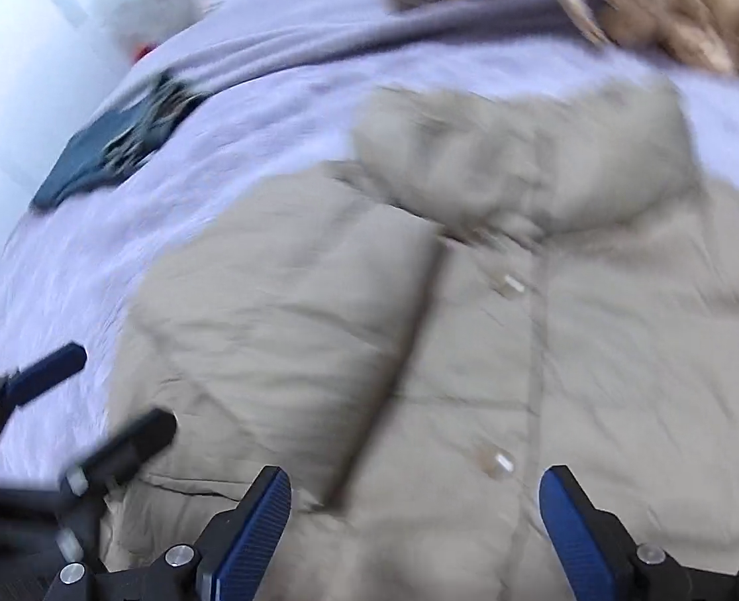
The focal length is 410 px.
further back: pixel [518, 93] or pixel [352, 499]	Pixel [518, 93]
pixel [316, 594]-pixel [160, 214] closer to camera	Pixel [316, 594]
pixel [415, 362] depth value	21.4 cm
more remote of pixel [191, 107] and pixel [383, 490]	Pixel [191, 107]
